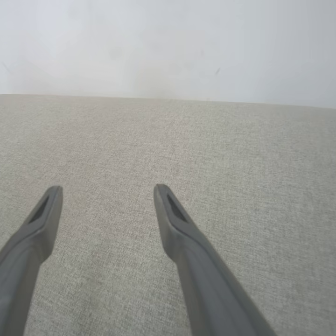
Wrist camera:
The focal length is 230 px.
### Is the surface at 194,70 nearer to the point the photo was taken from than the surface at 222,282?
A: No
B: Yes
A

### For this image, determine the depth of the surface at 322,257.
A: 16 cm
B: 8 cm
A

### Now determine: the surface at 123,38 or the surface at 148,209, which is farther from the camera?
A: the surface at 123,38
B: the surface at 148,209
A

### For this image, determine the depth of the surface at 240,178.
A: 33 cm
B: 52 cm
C: 21 cm
D: 82 cm
C

